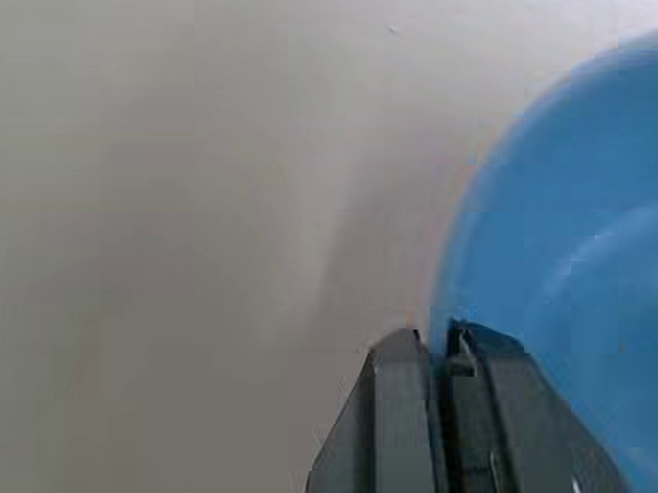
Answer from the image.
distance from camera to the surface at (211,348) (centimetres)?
Roughly 14 cm from the viewpoint.

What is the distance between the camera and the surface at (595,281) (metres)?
About 0.12 m from the camera.

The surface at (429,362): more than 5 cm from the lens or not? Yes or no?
yes

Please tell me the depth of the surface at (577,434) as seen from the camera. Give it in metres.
Close to 0.06 m.

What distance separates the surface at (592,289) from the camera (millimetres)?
The camera is 121 mm from the surface at (592,289).

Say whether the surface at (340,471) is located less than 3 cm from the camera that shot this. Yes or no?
no

